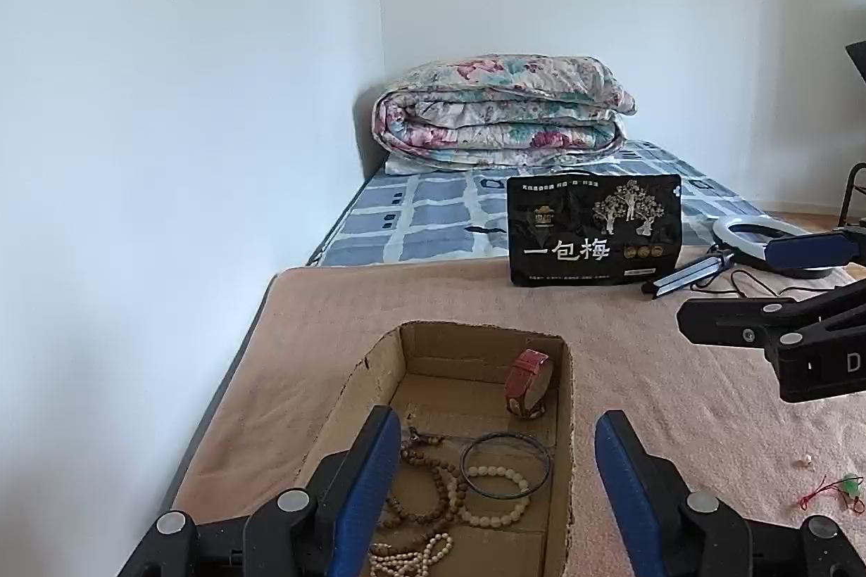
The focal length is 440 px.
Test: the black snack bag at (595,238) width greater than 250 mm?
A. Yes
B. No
B. No

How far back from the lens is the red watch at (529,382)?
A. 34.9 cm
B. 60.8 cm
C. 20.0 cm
A. 34.9 cm

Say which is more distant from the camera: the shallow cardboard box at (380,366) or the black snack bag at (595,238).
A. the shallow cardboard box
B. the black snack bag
B. the black snack bag

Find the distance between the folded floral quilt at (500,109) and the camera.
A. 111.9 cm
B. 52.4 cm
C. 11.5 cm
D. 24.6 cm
A. 111.9 cm

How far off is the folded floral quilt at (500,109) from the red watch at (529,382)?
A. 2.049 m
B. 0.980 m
B. 0.980 m

